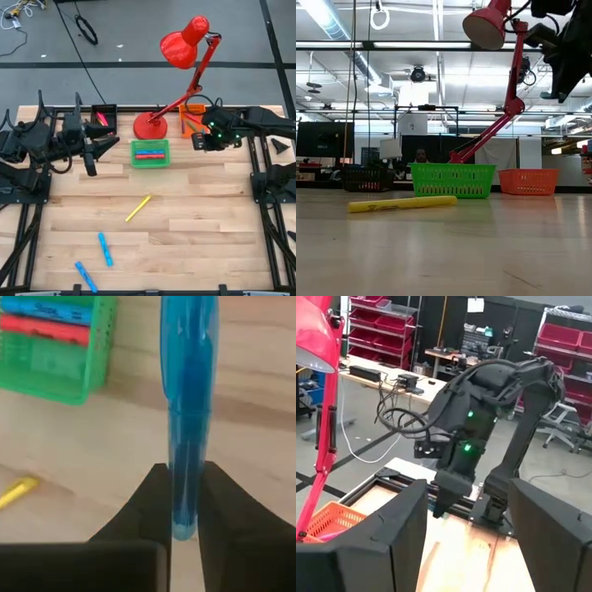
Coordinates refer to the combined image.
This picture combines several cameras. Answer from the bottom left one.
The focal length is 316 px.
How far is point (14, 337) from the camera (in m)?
0.334
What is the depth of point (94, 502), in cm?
33.8
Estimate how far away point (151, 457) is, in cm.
30.7
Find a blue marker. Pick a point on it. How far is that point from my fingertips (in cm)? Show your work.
Where the fingertips would meet: pixel (178, 476), depth ≈ 10.9 cm
Blue marker: pixel (187, 372), depth ≈ 8.5 cm
Ahead = object depth - fingertip depth = 8.5 - 10.9 = -2.4 cm
Right of the fingertips ≈ 0.0 cm
Down from the fingertips ≈ -3.2 cm
Straight-line distance = √(ahead² + right² + down²) = √((-2.4)² + 0.0² + (-3.2)²) = 4.0 cm
